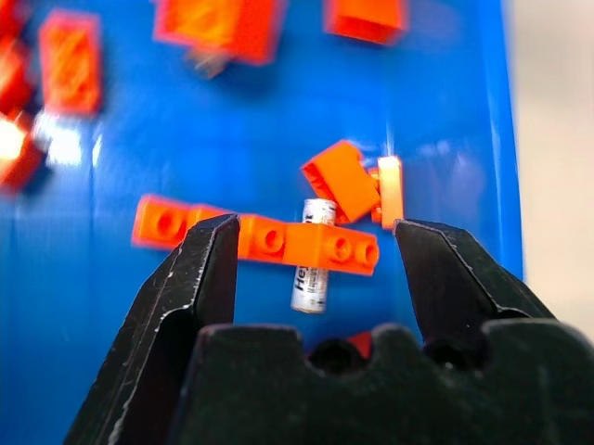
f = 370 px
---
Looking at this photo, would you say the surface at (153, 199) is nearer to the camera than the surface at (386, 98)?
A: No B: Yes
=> B
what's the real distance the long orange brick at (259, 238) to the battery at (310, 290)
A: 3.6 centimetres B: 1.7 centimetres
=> A
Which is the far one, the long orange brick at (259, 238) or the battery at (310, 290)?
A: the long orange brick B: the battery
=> B
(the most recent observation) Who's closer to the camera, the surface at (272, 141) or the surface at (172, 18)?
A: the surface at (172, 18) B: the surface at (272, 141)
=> A
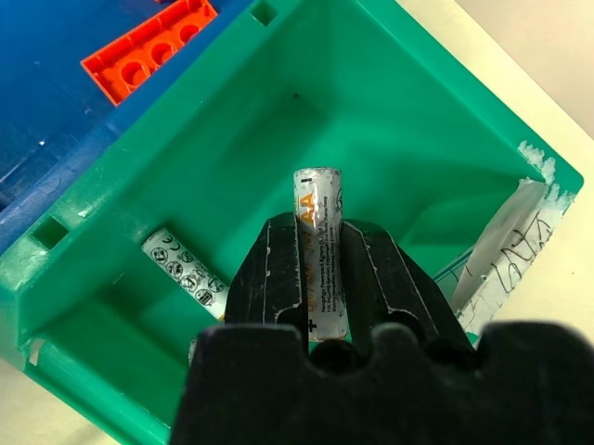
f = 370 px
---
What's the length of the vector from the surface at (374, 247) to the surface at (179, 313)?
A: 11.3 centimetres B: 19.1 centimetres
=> A
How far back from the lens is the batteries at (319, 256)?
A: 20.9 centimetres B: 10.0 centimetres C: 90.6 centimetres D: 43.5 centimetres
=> B
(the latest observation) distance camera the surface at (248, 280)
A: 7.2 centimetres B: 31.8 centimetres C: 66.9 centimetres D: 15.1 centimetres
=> A
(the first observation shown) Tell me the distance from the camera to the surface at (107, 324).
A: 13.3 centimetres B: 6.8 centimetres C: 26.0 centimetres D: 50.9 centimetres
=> A
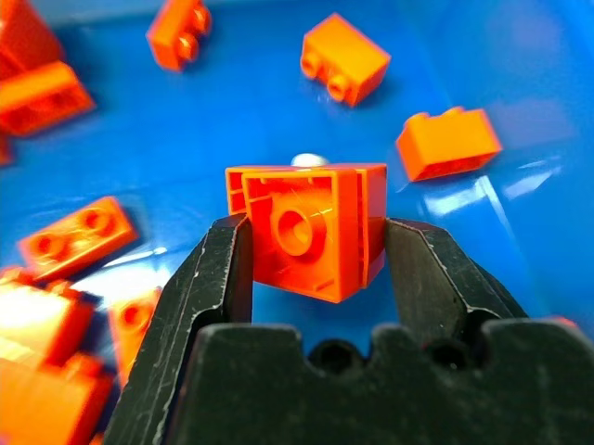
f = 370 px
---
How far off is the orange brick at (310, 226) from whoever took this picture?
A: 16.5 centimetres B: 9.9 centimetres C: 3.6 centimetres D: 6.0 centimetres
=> B
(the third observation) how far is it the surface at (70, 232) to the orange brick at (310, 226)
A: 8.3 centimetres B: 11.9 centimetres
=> A
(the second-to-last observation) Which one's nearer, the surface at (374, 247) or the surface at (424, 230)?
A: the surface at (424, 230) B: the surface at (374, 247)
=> B
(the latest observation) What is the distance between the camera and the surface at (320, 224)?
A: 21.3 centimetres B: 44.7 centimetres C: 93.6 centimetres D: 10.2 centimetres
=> D
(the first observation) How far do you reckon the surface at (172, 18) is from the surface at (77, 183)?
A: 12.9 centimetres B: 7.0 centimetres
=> B
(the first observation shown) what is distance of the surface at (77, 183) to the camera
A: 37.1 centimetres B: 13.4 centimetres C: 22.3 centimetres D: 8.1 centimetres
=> B
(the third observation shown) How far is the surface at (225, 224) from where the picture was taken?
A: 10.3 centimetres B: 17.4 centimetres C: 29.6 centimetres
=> A
